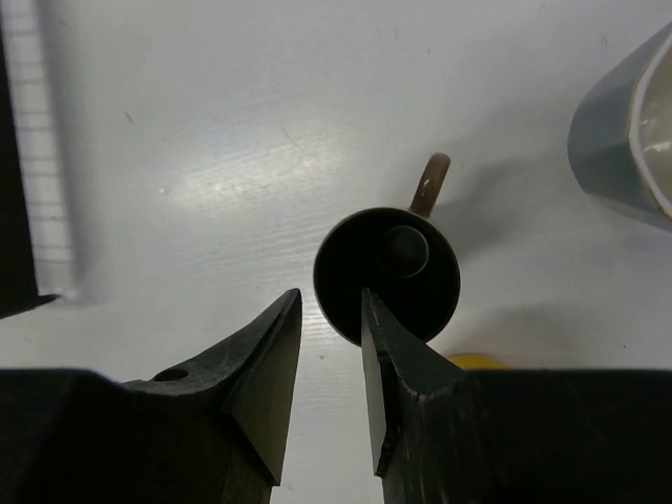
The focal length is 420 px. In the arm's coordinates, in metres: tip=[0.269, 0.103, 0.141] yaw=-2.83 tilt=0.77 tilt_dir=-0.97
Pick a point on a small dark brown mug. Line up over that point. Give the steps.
Small dark brown mug: pixel (389, 251)
Spot straight below the gripper: (388, 252)
Error right in the picture: about 0.001 m
Error up in the picture: about 0.000 m
Picture right, in the arm's axes = (cos(yaw), sin(yaw)) = (cos(-2.83), sin(-2.83)) = (-0.952, -0.307)
Picture up, in the arm's axes = (-sin(yaw), cos(yaw)) = (0.307, -0.952)
Move = error right * picture right + error up * picture up = 0.001 * (-0.952, -0.307) + 0.000 * (0.307, -0.952) = (-0.001, 0.000) m
New position = tip + move = (0.269, 0.103) + (-0.001, 0.000) = (0.268, 0.103) m
Length of the move = sqrt((-0.001)^2 + 0.000^2) = 0.001 m
Lined up to begin with (within 0.02 m)? 0.001 < 0.02, so yes
